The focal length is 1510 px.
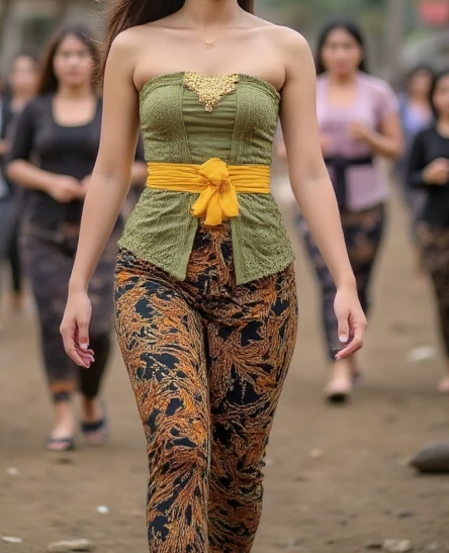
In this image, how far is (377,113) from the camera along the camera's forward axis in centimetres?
980

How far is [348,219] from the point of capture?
975cm

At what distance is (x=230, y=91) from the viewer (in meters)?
4.37

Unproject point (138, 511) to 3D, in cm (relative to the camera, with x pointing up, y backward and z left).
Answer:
(-109, -706, 40)

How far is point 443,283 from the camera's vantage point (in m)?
9.73

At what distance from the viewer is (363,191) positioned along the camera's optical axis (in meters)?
9.74

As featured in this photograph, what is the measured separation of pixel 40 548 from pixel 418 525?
1.74m

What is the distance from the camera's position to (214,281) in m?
4.38

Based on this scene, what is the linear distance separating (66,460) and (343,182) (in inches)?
113

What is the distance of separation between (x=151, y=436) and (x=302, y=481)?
384 cm

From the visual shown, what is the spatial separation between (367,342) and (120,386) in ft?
9.07

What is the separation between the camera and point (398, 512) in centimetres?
713

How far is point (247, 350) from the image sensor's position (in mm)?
4385

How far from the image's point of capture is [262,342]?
441 cm

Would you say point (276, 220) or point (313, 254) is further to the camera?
point (313, 254)

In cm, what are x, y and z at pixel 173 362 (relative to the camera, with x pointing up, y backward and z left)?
(-24, -416, 14)

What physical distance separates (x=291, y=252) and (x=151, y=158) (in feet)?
1.66

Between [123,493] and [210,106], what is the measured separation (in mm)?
3386

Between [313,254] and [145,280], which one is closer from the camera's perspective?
[145,280]

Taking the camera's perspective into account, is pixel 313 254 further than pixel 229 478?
Yes

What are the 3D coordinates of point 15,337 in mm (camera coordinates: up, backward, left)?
(-501, -12458, 1725)
